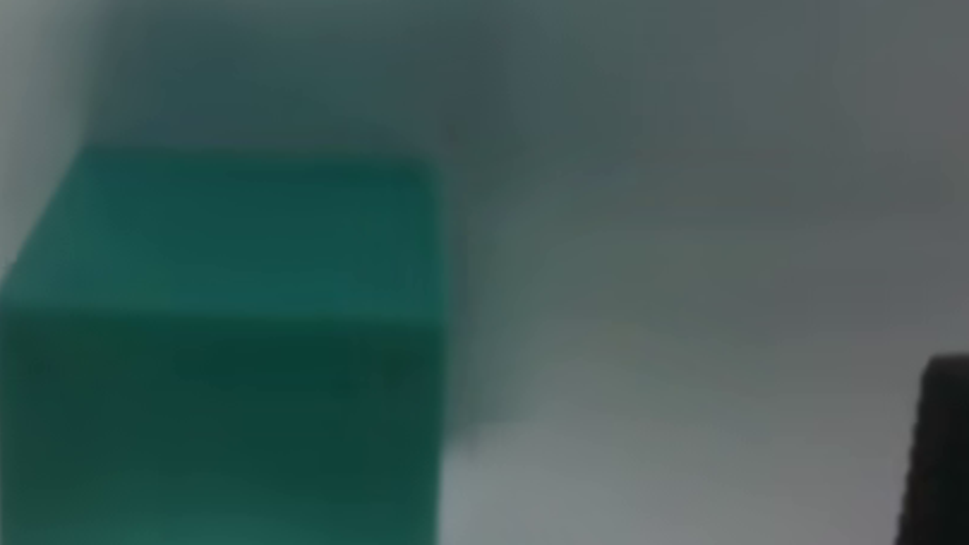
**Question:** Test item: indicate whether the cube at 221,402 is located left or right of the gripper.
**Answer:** left

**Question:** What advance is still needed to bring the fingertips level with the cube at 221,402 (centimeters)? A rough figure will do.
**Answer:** 1

